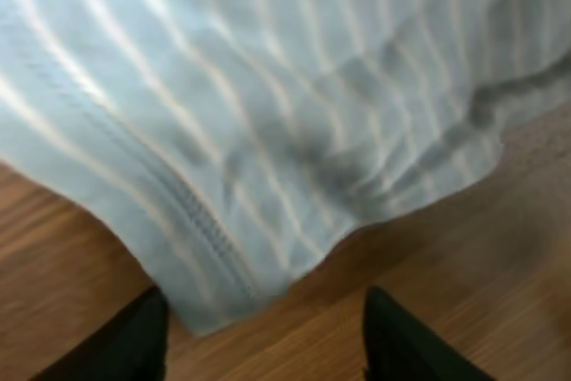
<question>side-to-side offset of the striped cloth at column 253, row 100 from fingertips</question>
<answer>0.3 centimeters to the left</answer>
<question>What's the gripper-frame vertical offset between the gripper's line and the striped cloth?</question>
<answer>4.6 centimeters up</answer>
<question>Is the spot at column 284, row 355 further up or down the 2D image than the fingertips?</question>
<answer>down</answer>
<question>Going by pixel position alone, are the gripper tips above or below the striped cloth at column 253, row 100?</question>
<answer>below</answer>
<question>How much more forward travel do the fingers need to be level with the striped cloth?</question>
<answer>1.9 centimeters</answer>
